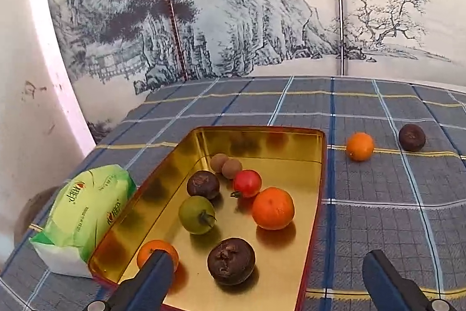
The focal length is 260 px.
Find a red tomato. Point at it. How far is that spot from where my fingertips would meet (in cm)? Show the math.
Where the fingertips would meet: at (267, 249), depth ≈ 13.1 cm
Red tomato: at (247, 184), depth ≈ 27.4 cm
Ahead = object depth − fingertip depth = 27.4 − 13.1 = 14.3 cm
Right of the fingertips ≈ -2.1 cm
Down from the fingertips ≈ -3.1 cm
Total distance = √(ahead² + right² + down²) = √(14.3² + (-2.1)² + (-3.1)²) = 14.8 cm
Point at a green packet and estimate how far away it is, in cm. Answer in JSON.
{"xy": [84, 209], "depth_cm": 21.6}
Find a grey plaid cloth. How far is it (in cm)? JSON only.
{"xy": [444, 211], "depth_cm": 24.0}
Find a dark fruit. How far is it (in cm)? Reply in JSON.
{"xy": [232, 257], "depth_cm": 20.1}
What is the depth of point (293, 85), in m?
0.572
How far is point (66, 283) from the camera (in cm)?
20.7
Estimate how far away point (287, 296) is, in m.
0.197
